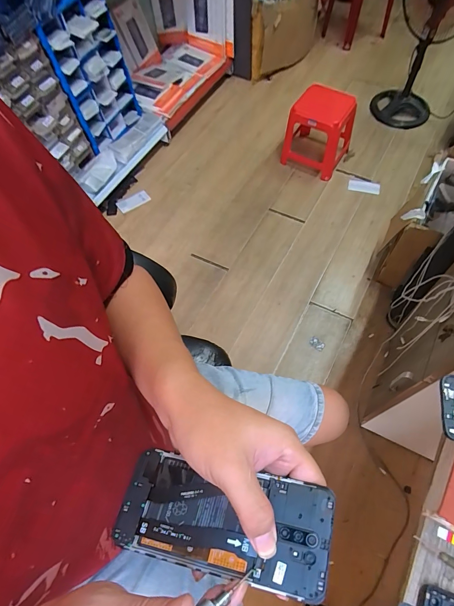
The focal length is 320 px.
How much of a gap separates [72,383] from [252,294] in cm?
110.7

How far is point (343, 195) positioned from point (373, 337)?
76.0cm

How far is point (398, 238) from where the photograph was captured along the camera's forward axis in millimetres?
1144

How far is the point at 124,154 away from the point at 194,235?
48.4 centimetres

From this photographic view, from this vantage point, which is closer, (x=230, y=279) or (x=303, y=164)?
(x=230, y=279)

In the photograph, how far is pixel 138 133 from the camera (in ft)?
5.563

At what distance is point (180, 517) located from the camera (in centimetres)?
21.5

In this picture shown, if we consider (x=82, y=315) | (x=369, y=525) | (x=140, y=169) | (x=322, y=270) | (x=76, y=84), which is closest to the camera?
(x=82, y=315)

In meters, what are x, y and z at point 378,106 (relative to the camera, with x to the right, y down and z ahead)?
(0.815, -1.004, 1.826)

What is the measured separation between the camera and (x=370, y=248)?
1.352 m

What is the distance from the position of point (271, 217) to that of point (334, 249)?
13.03 inches

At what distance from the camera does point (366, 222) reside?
1.492 metres

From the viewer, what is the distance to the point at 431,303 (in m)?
0.720

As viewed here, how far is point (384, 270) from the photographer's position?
1249 millimetres

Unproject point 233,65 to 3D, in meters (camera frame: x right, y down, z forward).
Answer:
(0.063, -1.322, 2.117)

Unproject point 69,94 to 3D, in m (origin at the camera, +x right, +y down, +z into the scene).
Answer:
(-0.595, -0.776, 1.464)

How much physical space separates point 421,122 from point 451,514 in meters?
2.014

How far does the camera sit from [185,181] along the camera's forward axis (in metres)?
1.746

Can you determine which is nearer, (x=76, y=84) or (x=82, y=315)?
(x=82, y=315)

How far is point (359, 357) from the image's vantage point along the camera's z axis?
3.777ft

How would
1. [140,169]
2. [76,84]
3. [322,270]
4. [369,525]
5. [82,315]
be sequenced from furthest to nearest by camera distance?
[140,169], [76,84], [322,270], [369,525], [82,315]

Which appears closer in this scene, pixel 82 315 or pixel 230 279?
pixel 82 315

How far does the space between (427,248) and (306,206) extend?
2.065 ft
